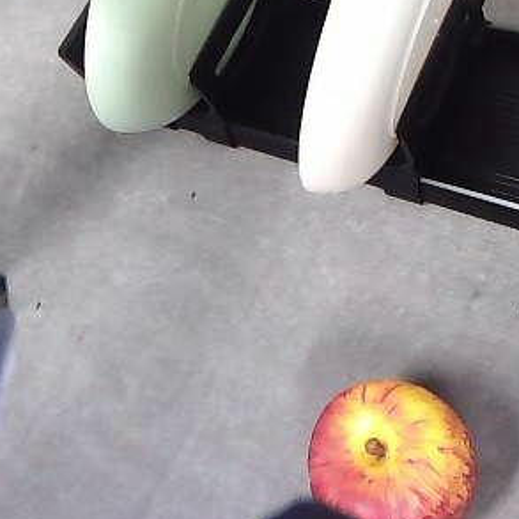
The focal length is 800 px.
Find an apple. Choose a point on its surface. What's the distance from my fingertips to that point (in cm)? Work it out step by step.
Where the fingertips would meet: at (296, 298), depth ≈ 13.4 cm
Apple: at (392, 457), depth ≈ 34.1 cm
Forward = object depth - fingertip depth = 34.1 - 13.4 = 20.7 cm
Right of the fingertips ≈ 4.0 cm
Down from the fingertips ≈ 10.8 cm
Total distance = sqrt(forward^2 + right^2 + down^2) = sqrt(20.7^2 + 4.0^2 + 10.8^2) = 23.7 cm
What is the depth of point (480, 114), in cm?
46.4
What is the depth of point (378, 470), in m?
0.340
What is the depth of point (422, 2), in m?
0.329
